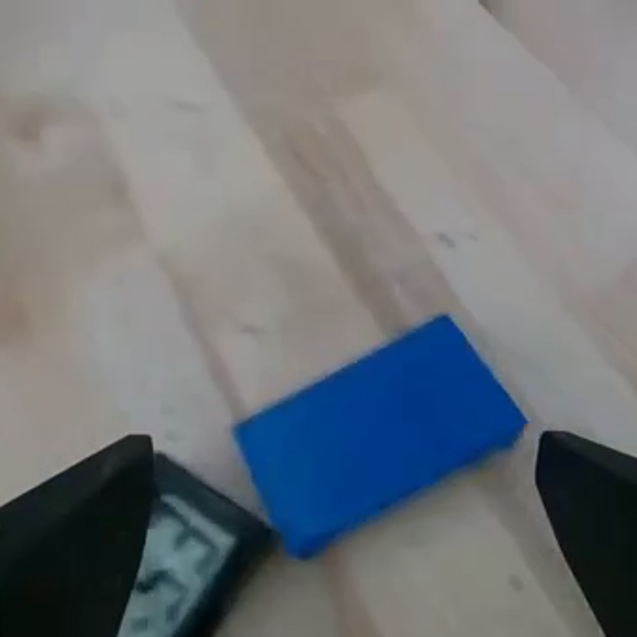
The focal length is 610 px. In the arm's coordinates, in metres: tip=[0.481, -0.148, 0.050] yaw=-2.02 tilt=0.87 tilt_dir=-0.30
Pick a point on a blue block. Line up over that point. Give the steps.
Blue block: at (409, 414)
Spot straight below the gripper: (357, 501)
Offset right in the picture ≈ 0.013 m
Offset up in the picture ≈ 0.019 m
Picture right, in the arm's axes = (cos(yaw), sin(yaw)) = (cos(-2.02), sin(-2.02)) = (-0.434, -0.901)
Picture up, in the arm's axes = (-sin(yaw), cos(yaw)) = (0.901, -0.434)
Move = offset right × picture right + offset up × picture up = 0.013 × (-0.434, -0.901) + 0.019 × (0.901, -0.434) = (0.011, -0.020) m
Target = tip + move = (0.481, -0.148) + (0.011, -0.020) = (0.492, -0.168) m
Length of the move = √(0.011² + (-0.020)²) = 0.023 m
Lined up before the move (within 0.02 m)? 0.023 ≥ 0.02, so no
